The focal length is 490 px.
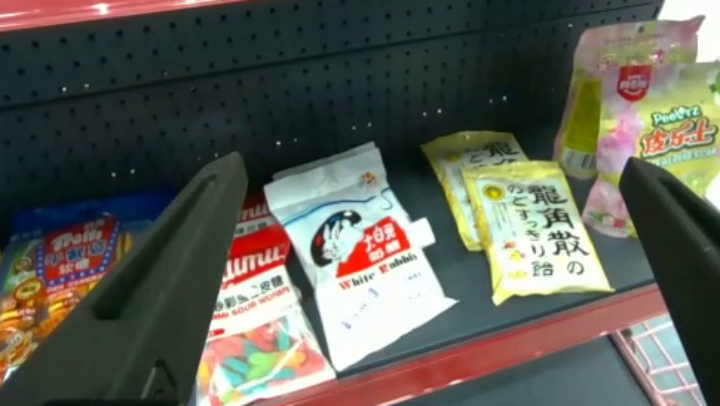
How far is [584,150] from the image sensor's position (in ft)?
1.945

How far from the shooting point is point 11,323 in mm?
496

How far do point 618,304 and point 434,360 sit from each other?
217mm

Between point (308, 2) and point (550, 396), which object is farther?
point (550, 396)

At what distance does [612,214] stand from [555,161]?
106 mm

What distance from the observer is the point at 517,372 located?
0.865 metres

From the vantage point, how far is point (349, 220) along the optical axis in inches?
21.25

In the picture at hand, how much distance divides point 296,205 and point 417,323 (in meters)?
0.187

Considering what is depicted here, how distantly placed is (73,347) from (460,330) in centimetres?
45.4

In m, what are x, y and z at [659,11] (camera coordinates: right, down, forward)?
(0.406, -0.260, 0.621)

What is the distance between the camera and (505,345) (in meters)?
0.502

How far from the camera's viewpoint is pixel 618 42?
514 millimetres

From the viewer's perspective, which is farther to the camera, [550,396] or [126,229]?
[550,396]

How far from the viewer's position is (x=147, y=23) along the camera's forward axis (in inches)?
19.54

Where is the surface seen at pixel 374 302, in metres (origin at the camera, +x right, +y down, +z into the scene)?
(0.016, 0.101, 0.498)

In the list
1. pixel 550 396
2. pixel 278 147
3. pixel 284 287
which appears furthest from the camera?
pixel 550 396

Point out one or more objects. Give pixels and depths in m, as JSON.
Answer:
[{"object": "pink-green pouch", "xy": [653, 127], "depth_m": 0.480}, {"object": "yellow lozenge packet", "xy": [535, 229], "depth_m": 0.545}]

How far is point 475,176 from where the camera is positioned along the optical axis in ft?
1.979
